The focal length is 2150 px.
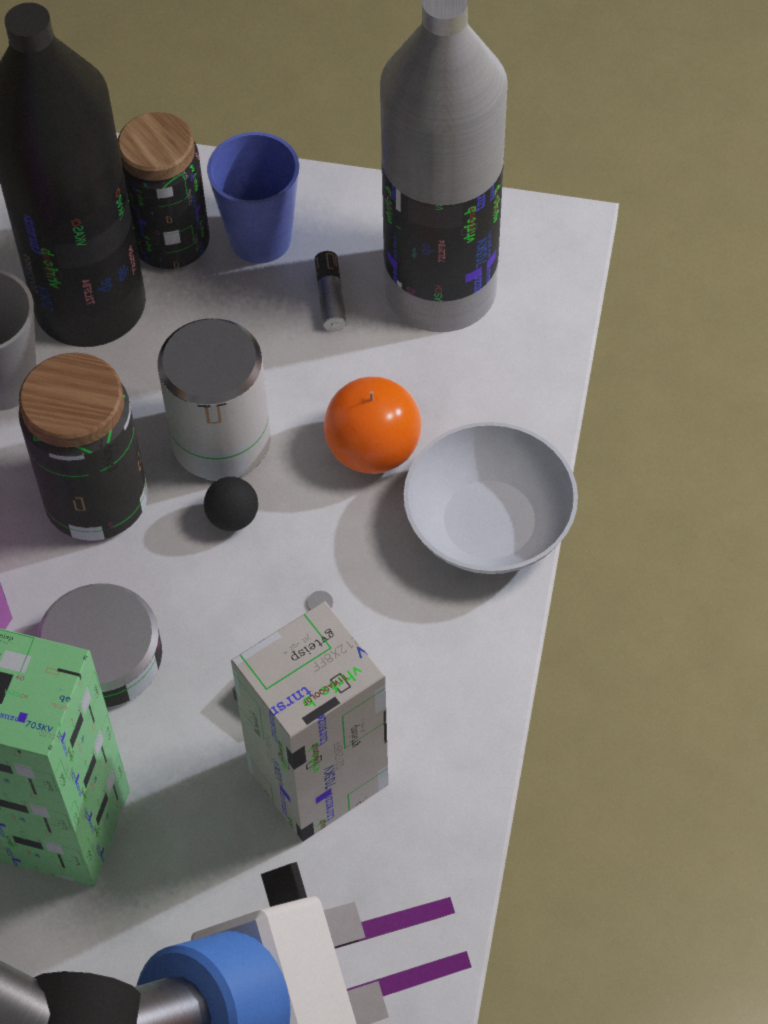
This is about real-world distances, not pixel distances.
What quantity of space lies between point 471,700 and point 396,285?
33.7cm

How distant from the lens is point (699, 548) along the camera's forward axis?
2.251m

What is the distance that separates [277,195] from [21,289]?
0.671ft

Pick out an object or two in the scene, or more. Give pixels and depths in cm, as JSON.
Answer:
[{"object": "bottle", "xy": [442, 171], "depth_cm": 149.4}]

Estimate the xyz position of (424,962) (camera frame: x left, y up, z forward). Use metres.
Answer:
(-0.026, -0.294, 1.403)

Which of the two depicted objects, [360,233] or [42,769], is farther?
[360,233]

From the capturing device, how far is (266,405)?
156.5 cm

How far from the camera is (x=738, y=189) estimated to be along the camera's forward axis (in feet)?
8.184

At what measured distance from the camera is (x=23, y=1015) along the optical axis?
972 millimetres

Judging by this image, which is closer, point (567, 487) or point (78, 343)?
point (567, 487)

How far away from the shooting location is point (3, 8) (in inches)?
104.57

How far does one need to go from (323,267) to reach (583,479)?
2.281 feet

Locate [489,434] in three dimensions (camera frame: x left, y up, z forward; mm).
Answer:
(-77, 57, 1575)

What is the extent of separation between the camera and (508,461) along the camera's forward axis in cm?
158.2

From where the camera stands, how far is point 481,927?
1.415 meters

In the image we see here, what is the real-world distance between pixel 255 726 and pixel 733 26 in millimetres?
1533

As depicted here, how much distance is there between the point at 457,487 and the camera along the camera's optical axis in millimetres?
1581

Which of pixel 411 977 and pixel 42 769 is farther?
pixel 42 769
